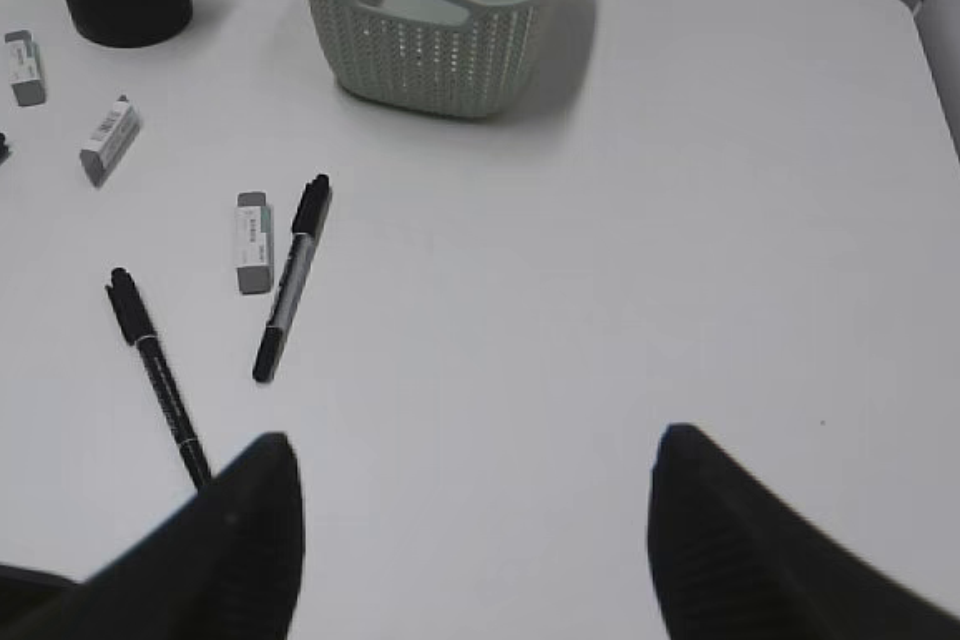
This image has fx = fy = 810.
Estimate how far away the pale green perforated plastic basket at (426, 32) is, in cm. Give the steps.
True size: about 13.3 cm
Opposite edges: (318, 35), (542, 35)
Size in pixels = 542 - 318 = 224 px
Distance = focal length * true size / size in pixels = 810 * 13.3 / 224 = 48.1 cm
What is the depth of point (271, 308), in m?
0.413
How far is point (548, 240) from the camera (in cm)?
45.9
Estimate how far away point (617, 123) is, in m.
0.528
